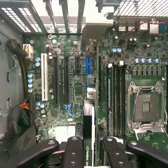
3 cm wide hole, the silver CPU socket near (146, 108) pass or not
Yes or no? no
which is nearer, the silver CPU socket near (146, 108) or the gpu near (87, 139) the gpu
